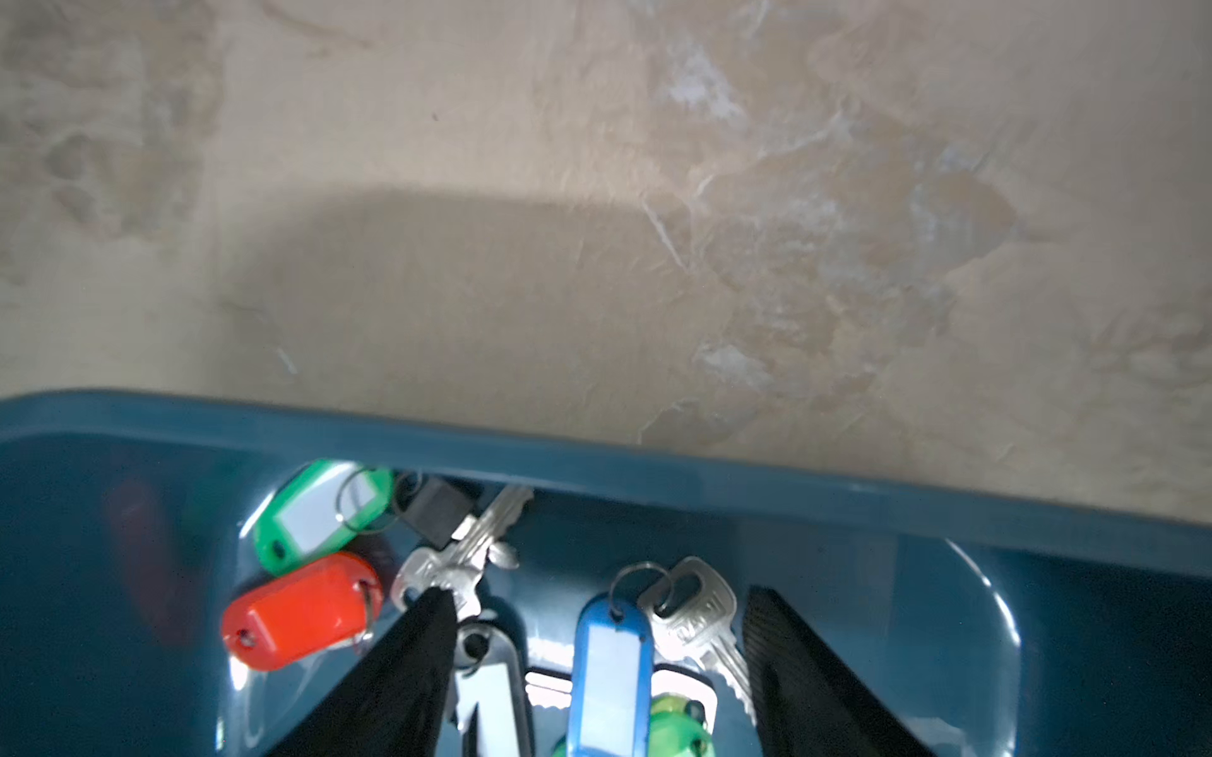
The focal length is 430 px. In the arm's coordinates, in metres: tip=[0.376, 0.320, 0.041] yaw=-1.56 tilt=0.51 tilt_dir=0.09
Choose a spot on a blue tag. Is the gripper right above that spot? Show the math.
Blue tag: at (612, 658)
Where the gripper would land: (604, 571)
Gap right in the picture: about 0.003 m
Gap up in the picture: about -0.020 m
Picture right, in the arm's axes = (cos(yaw), sin(yaw)) = (cos(-1.56), sin(-1.56)) = (0.011, -1.000)
Picture up, in the arm's axes = (-sin(yaw), cos(yaw)) = (1.000, 0.011)
Move = gap right * picture right + gap up * picture up = 0.003 * (0.011, -1.000) + (-0.020) * (1.000, 0.011) = (-0.020, -0.003) m
New position = tip + move = (0.376, 0.320) + (-0.020, -0.003) = (0.356, 0.317) m
Distance to move = sqrt((-0.020)^2 + (-0.003)^2) = 0.02022 m
Lined up (within 0.02 m)? 0.02022 >= 0.02, so no
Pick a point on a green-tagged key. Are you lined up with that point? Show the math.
Green-tagged key: at (300, 529)
Where the gripper would land: (604, 571)
Gap right in the picture: about -0.085 m
Gap up in the picture: about 0.010 m
Picture right, in the arm's axes = (cos(yaw), sin(yaw)) = (cos(-1.56), sin(-1.56)) = (0.011, -1.000)
Picture up, in the arm's axes = (-sin(yaw), cos(yaw)) = (1.000, 0.011)
Move = gap right * picture right + gap up * picture up = -0.085 * (0.011, -1.000) + 0.010 * (1.000, 0.011) = (0.009, 0.085) m
New position = tip + move = (0.376, 0.320) + (0.009, 0.085) = (0.385, 0.405) m
Distance to move = sqrt(0.009^2 + 0.085^2) = 0.085 m
Lined up (within 0.02 m)? 0.085 >= 0.02, so no
